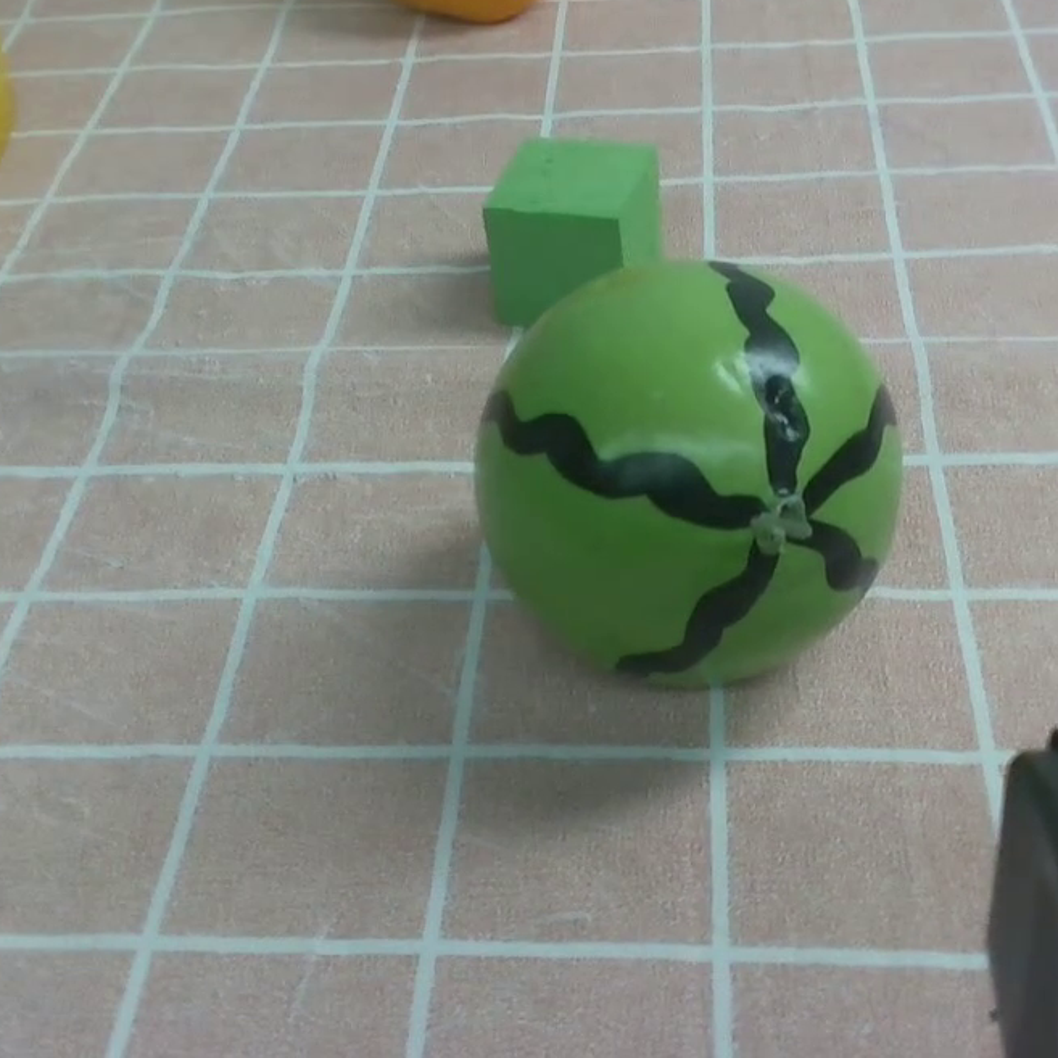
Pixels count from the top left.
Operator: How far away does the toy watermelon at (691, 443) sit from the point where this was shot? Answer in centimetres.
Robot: 22.5 cm
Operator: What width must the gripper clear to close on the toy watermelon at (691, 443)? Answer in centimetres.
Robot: 7.1 cm
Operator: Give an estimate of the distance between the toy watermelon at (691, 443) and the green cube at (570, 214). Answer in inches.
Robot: 4.9 in
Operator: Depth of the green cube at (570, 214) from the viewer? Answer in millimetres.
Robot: 335 mm
